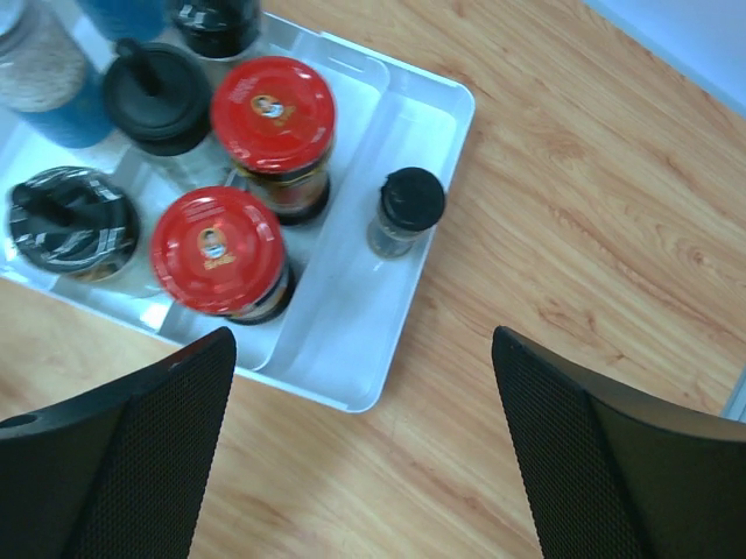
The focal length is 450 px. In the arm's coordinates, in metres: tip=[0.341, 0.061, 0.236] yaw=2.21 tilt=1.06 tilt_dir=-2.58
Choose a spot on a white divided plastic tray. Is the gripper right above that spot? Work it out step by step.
White divided plastic tray: pixel (402, 115)
Spot straight below the gripper: (334, 353)
Offset right in the image ~ 0.057 m
Offset up in the image ~ 0.204 m
Image right, in the arm's axes = (cos(yaw), sin(yaw)) = (cos(2.21), sin(2.21)) = (-0.597, 0.803)
Image up, in the arm's axes = (-sin(yaw), cos(yaw)) = (-0.803, -0.597)
Move = offset right * image right + offset up * image up = 0.057 * (-0.597, 0.803) + 0.204 * (-0.803, -0.597) = (-0.198, -0.076) m
New position = tip + move = (0.341, 0.061) + (-0.198, -0.076) = (0.143, -0.015) m
Length of the move = sqrt((-0.198)**2 + (-0.076)**2) = 0.212 m
Lined up (within 0.02 m)? 0.212 >= 0.02, so no
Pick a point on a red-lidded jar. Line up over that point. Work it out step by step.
Red-lidded jar: pixel (273, 105)
Spot straight below the gripper: (334, 353)
Offset right in the image ~ -0.040 m
Offset up in the image ~ 0.126 m
Image right, in the arm's axes = (cos(yaw), sin(yaw)) = (cos(2.21), sin(2.21)) = (-0.597, 0.803)
Image up, in the arm's axes = (-sin(yaw), cos(yaw)) = (-0.803, -0.597)
Move = offset right * image right + offset up * image up = -0.040 * (-0.597, 0.803) + 0.126 * (-0.803, -0.597) = (-0.077, -0.107) m
New position = tip + move = (0.341, 0.061) + (-0.077, -0.107) = (0.264, -0.046) m
Length of the move = sqrt((-0.077)**2 + (-0.107)**2) = 0.132 m
Lined up already (within 0.02 m)? 0.132 >= 0.02, so no
